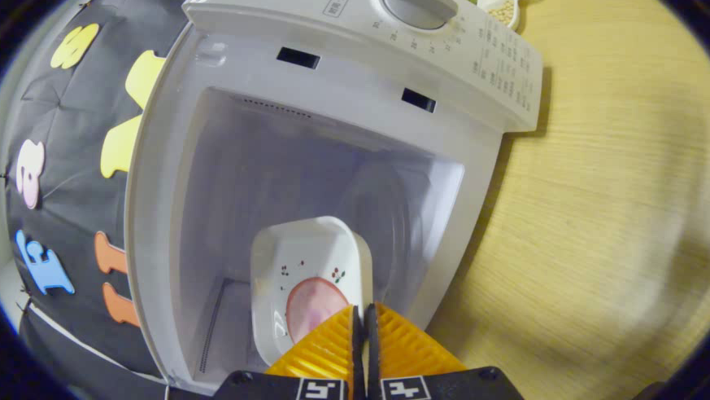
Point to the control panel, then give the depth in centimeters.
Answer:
(450, 19), 10.5 centimeters

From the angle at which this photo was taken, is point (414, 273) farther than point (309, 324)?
Yes

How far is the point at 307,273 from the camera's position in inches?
6.49

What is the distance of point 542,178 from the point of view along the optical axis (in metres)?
0.146

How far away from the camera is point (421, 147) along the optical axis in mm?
157

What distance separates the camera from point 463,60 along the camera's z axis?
11.4cm

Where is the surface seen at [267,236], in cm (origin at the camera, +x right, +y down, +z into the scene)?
(-6.3, 3.0, 18.0)

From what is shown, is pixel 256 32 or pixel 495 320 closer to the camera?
pixel 256 32

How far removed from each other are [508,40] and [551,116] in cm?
6.9

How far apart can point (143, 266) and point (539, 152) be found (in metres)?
0.281

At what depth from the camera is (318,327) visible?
113 mm

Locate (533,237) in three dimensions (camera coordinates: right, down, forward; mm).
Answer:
(121, 28, 146)

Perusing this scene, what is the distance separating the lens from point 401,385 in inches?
2.37

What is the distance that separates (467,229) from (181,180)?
20.0 cm

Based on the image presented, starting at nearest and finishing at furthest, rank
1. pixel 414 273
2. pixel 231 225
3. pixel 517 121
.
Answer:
1. pixel 517 121
2. pixel 414 273
3. pixel 231 225

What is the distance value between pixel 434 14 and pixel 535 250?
173 millimetres

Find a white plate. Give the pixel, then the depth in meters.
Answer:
(311,263), 0.165 meters

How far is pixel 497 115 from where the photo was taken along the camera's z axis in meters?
0.144

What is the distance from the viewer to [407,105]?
14.5 centimetres
